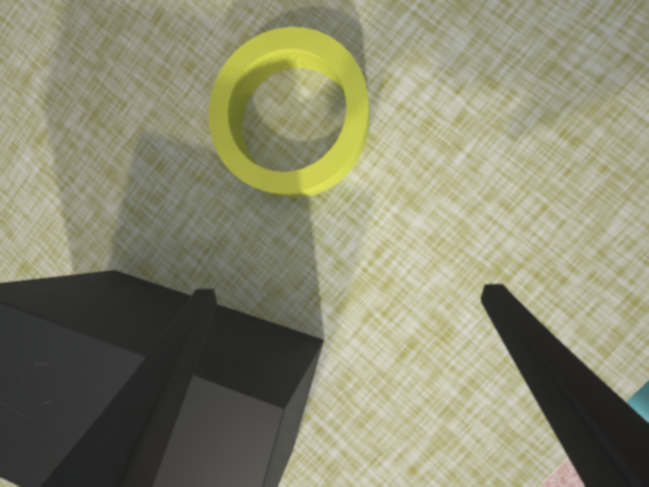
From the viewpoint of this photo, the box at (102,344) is 0.153 meters away.
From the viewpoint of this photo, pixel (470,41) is 0.218 meters away.
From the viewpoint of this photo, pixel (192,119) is 0.249 meters away.
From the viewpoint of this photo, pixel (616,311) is 0.206 meters away.
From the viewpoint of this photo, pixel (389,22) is 0.226 meters away.
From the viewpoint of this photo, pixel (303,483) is 0.239 meters away.
